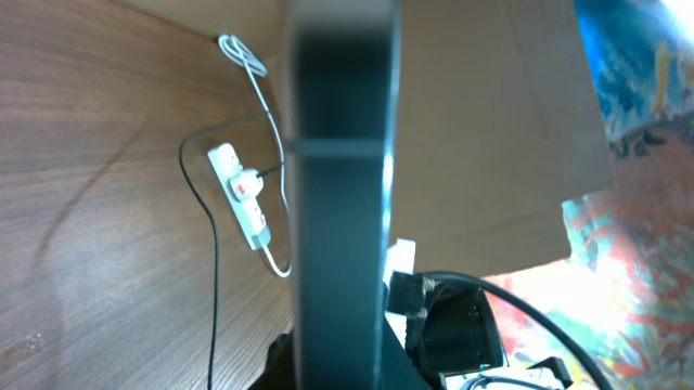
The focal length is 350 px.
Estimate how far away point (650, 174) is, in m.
2.211
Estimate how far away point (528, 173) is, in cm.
92.1
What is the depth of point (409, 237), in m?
0.997
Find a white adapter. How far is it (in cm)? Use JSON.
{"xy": [242, 183], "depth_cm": 62.0}
